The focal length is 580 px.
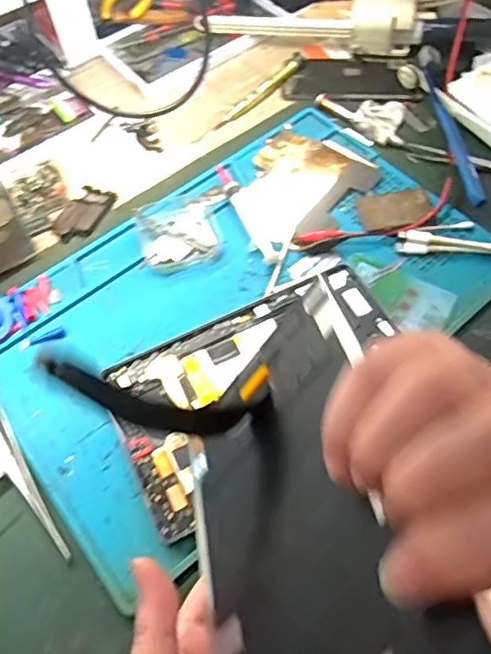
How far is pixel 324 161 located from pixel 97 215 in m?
0.205

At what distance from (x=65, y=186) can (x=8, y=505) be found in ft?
0.925

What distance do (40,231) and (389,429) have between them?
0.405m

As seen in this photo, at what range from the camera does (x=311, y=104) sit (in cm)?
54.8

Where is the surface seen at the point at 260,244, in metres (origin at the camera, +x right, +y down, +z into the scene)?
(0.012, -0.067, 0.459)

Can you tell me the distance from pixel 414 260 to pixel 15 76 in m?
0.433

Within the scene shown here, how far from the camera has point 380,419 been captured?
0.174 metres

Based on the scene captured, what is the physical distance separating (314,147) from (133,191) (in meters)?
0.168

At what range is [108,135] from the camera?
0.546 meters

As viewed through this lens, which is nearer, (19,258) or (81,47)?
(19,258)

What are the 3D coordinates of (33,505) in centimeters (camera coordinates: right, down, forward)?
(-13.5, 11.2, 36.8)

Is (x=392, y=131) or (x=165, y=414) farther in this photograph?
(x=392, y=131)

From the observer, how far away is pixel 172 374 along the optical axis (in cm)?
40.9

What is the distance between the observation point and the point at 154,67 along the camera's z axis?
1.945 feet

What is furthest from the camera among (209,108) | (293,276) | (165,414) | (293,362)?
(209,108)

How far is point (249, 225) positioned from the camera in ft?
1.524

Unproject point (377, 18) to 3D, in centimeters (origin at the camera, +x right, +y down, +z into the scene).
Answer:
(12.9, -30.4, 55.3)

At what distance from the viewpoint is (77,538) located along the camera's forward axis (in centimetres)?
36.2

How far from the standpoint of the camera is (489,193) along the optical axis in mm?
481

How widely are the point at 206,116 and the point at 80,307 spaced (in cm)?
24.3

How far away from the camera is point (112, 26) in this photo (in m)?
0.609

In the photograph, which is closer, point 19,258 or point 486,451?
point 486,451

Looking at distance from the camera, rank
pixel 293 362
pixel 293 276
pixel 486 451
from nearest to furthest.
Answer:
pixel 486 451 → pixel 293 362 → pixel 293 276
